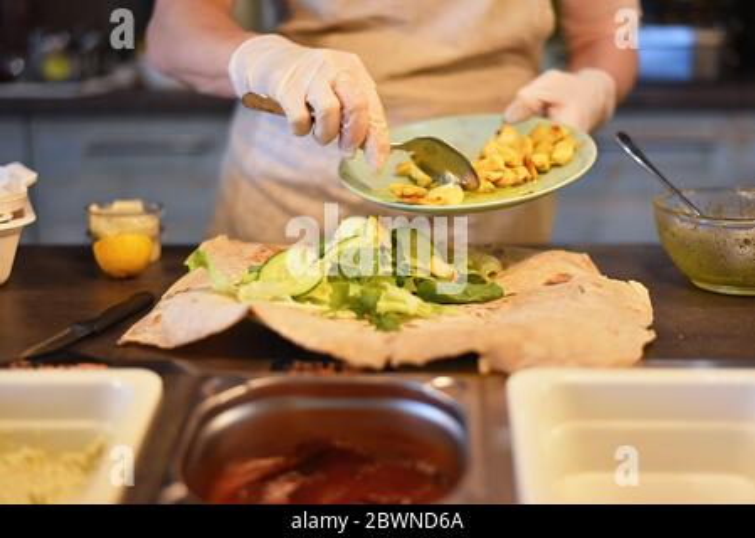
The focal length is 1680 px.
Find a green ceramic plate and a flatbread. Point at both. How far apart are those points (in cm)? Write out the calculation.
Green ceramic plate: at (471, 148), depth ≈ 161.1 cm
Flatbread: at (495, 328), depth ≈ 128.8 cm
Difference in the image plane ≈ 16.1 cm
Depth difference = 161.1 − 128.8 = 32.3 cm
Straight-line distance = √(difference in the image plane² + depth difference²) = √(16.1² + 32.3²) = 36.1 cm
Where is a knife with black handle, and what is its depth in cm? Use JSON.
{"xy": [89, 327], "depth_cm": 135.7}
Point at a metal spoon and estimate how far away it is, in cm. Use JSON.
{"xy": [417, 148], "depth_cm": 154.0}
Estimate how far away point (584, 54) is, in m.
1.846
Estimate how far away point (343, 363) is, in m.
1.272
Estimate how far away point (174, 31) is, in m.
1.702
